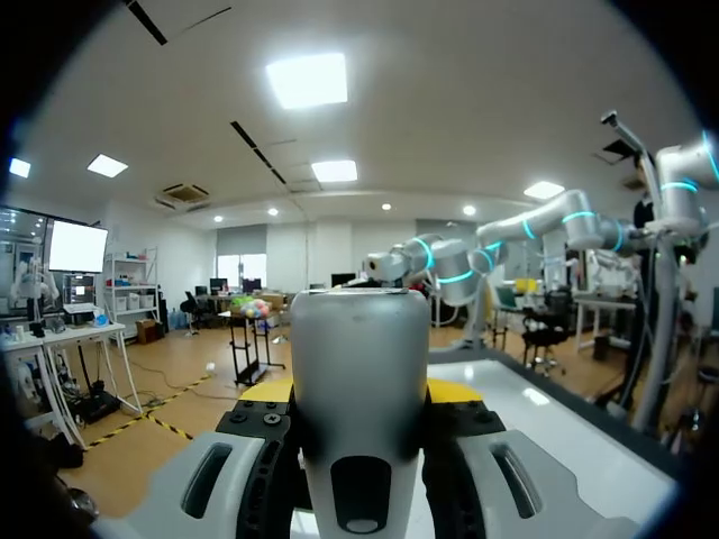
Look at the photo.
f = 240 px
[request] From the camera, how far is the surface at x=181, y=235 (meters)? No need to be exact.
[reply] Looks like 4.1 m.
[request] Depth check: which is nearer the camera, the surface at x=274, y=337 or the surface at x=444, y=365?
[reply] The surface at x=444, y=365 is closer.
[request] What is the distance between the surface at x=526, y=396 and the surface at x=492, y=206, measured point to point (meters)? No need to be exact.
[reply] The distance is about 4.7 m.
